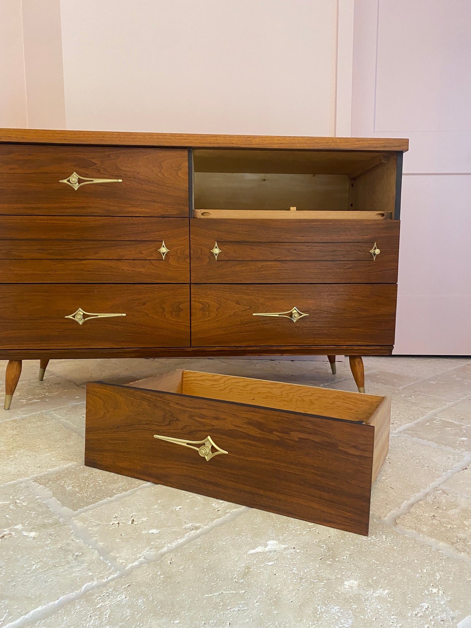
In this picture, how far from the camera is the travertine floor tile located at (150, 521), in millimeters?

1186 mm or so.

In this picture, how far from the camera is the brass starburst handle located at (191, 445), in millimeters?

1267 mm or so.

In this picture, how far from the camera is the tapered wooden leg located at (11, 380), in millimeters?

1796 mm or so.

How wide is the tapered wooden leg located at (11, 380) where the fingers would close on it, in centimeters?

Roughly 3.7 cm.

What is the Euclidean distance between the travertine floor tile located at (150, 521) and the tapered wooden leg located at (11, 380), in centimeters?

They're about 80.4 cm apart.

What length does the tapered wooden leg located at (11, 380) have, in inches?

close to 5.7 in

